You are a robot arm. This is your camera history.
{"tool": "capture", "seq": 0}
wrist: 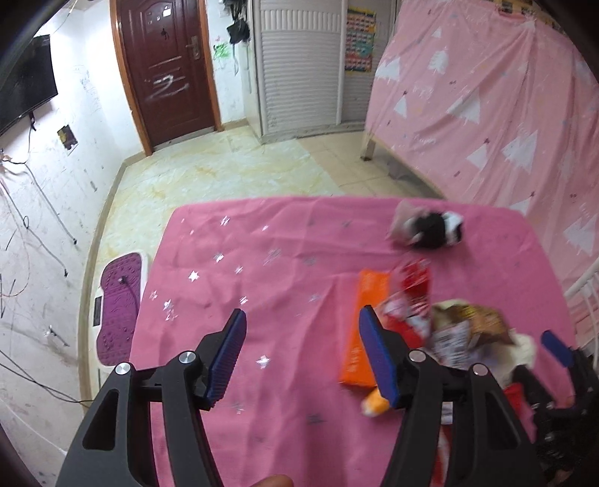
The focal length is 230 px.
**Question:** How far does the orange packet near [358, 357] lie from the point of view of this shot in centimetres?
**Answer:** The orange packet near [358, 357] sits about 14.3 centimeters away.

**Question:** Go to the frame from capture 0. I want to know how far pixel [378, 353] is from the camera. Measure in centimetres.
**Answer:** Depth: 8.3 centimeters.

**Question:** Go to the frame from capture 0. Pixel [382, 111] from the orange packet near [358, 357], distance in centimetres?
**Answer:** About 164.2 centimeters, straight-line.

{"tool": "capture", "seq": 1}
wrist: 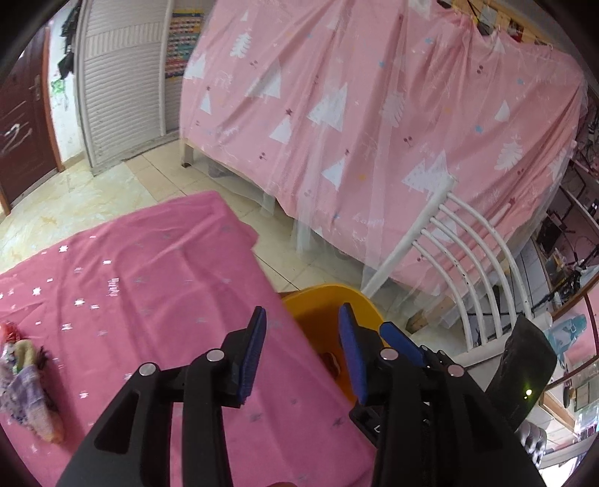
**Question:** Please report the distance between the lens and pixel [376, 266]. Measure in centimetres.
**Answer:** 97.8 centimeters, roughly.

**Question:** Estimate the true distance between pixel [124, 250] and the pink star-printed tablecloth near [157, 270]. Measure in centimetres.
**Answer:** ~5.8 centimeters

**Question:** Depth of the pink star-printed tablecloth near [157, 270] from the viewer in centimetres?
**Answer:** That's 21.4 centimeters.

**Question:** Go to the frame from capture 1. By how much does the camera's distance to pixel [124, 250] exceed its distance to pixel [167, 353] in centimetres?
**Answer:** My estimate is 4.7 centimeters.

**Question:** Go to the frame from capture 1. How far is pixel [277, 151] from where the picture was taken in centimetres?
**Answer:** Approximately 104.5 centimeters.

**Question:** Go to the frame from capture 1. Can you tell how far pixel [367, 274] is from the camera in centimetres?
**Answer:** Depth: 101.7 centimeters.

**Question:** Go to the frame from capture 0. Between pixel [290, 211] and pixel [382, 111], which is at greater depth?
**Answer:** Pixel [382, 111], it's more distant.

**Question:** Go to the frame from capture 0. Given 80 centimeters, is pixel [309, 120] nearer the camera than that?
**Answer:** no

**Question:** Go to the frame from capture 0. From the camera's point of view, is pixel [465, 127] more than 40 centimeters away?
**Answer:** yes

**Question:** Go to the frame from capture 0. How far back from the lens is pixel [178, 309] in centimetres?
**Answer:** About 18.5 centimeters.

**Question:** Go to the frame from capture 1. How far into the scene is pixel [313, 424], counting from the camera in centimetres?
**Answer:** Maybe 15.9 centimeters.

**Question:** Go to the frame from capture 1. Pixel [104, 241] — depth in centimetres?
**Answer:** Pixel [104, 241] sits about 21.1 centimeters away.

